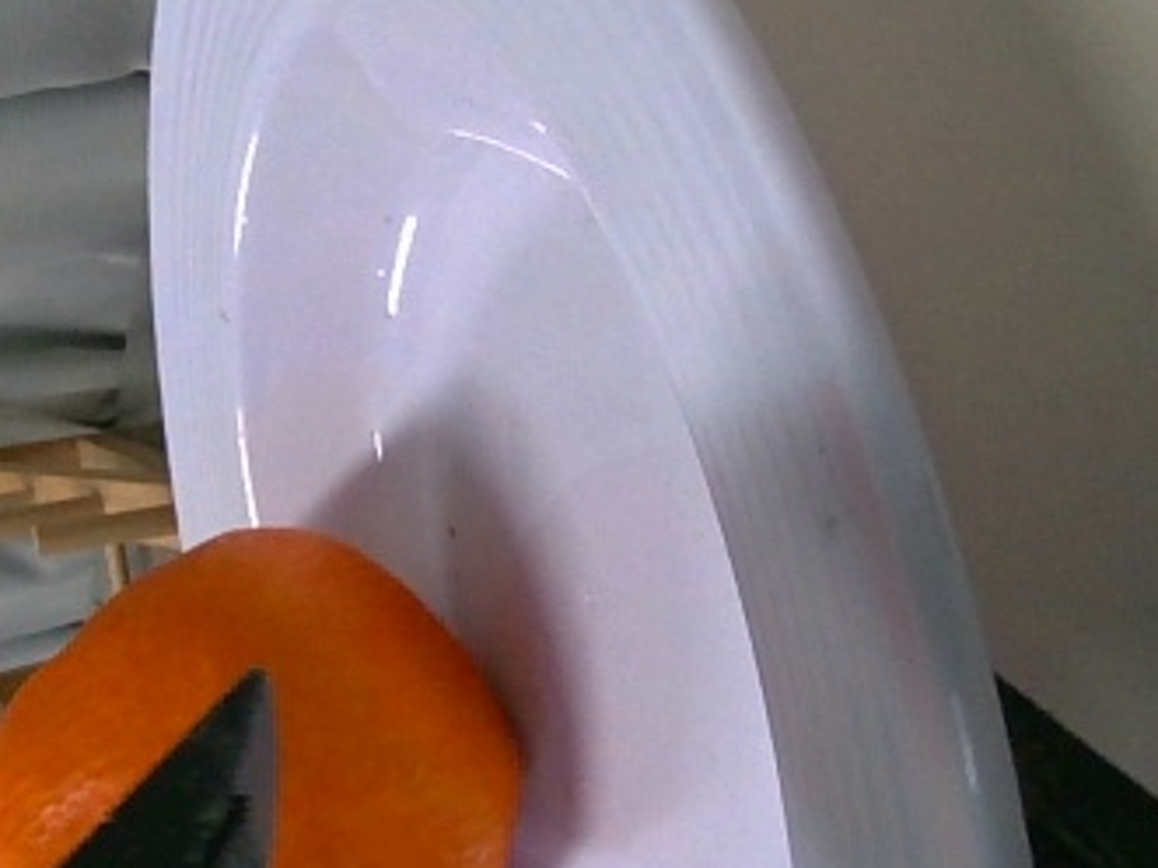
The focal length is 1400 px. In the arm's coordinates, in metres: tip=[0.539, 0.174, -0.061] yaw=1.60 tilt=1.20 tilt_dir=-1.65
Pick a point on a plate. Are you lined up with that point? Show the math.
Plate: pixel (516, 313)
Spot straight below the gripper: (971, 613)
Error right in the image ~ -0.077 m
Error up in the image ~ -0.002 m
Image right, in the arm's axes = (cos(yaw), sin(yaw)) = (cos(1.60), sin(1.60)) = (-0.029, 1.000)
Image up, in the arm's axes = (-sin(yaw), cos(yaw)) = (-1.000, -0.029)
Move = error right * image right + error up * image up = -0.077 * (-0.029, 1.000) + (-0.002) * (-1.000, -0.029) = (0.004, -0.077) m
Target = tip + move = (0.539, 0.174) + (0.004, -0.077) = (0.543, 0.097) m
Length of the move = sqrt(0.004**2 + (-0.077)**2) = 0.077 m
Lined up (within 0.02 m)? 0.077 >= 0.02, so no
